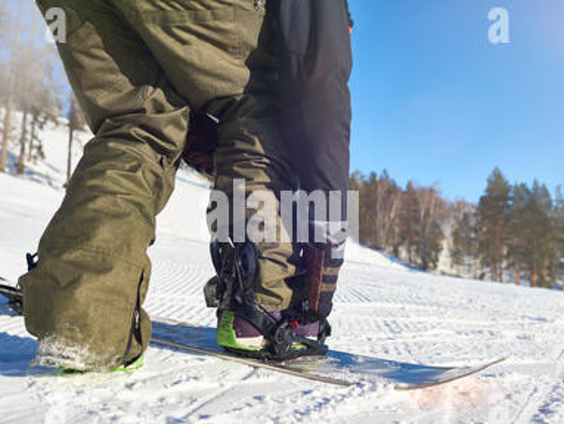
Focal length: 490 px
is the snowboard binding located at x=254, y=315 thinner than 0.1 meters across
no

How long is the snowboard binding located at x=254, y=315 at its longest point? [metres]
0.35

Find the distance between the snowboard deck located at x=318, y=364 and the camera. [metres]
1.21

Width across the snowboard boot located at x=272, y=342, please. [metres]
0.12

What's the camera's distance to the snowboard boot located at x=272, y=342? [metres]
1.22

